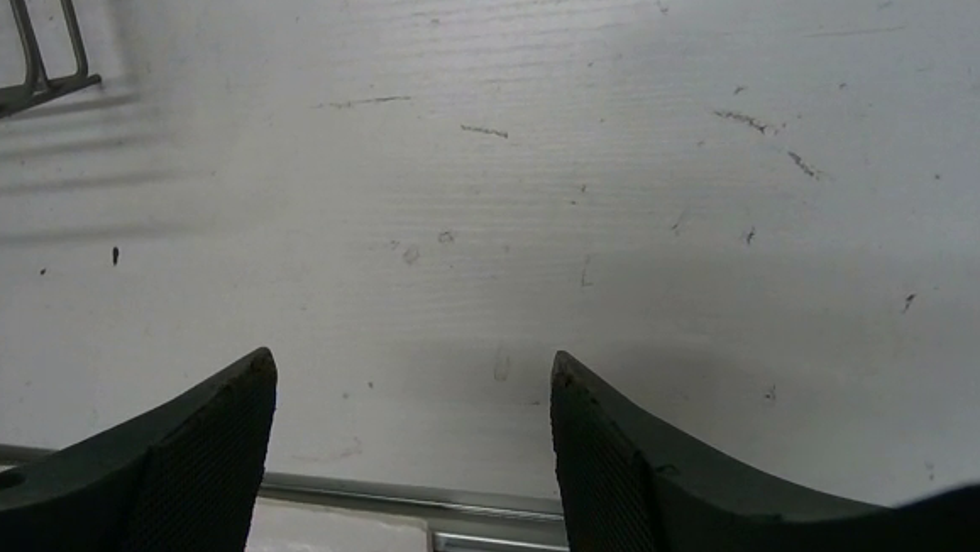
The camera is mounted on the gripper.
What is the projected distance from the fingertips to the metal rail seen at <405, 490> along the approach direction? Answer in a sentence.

For the fingertips to be even with the metal rail seen at <405, 490>, the arm must advance 30mm.

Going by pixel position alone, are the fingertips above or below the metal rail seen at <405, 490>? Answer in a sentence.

In the image, the fingertips are above the metal rail seen at <405, 490>.

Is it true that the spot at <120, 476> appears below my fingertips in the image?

Yes.

